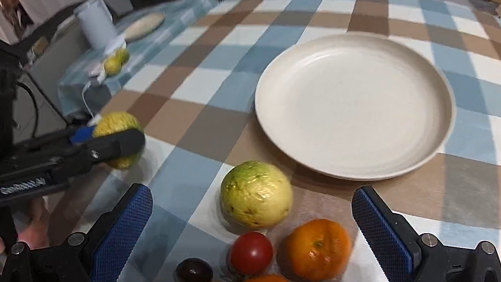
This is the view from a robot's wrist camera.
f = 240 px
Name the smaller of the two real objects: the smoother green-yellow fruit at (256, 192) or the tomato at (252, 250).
tomato
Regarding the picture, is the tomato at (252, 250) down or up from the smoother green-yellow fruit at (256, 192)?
down
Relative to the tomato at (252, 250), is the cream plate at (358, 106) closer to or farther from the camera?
farther
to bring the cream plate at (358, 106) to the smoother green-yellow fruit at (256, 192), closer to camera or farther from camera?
closer
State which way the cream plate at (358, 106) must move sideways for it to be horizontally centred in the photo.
left
